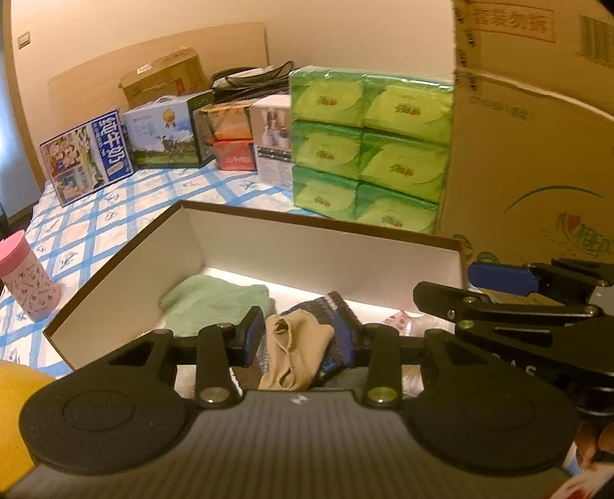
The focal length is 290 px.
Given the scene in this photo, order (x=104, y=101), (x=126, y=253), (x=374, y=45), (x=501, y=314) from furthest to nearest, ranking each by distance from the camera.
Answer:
(x=104, y=101)
(x=374, y=45)
(x=126, y=253)
(x=501, y=314)

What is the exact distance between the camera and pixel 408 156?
14.19 inches

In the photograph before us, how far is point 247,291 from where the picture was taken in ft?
1.075

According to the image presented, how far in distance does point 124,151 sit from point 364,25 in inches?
38.79

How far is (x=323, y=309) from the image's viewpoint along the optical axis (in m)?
0.301

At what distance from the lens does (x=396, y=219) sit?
1.373ft

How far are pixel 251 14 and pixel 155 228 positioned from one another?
1723 millimetres

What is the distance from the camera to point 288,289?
36.7 cm

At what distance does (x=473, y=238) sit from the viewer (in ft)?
1.048

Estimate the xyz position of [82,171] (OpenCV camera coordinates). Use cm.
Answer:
(-66.4, -21.9, 67.0)

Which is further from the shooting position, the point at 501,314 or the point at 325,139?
the point at 325,139

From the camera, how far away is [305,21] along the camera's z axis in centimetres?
110.6

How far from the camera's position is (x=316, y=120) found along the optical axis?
423 millimetres

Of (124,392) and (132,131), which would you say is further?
(132,131)

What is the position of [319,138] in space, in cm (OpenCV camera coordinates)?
(3.1, -16.7, 43.7)

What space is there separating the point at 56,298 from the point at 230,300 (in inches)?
13.77

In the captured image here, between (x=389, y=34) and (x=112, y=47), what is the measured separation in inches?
54.89

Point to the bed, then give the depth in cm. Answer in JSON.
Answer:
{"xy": [127, 215], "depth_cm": 57.4}
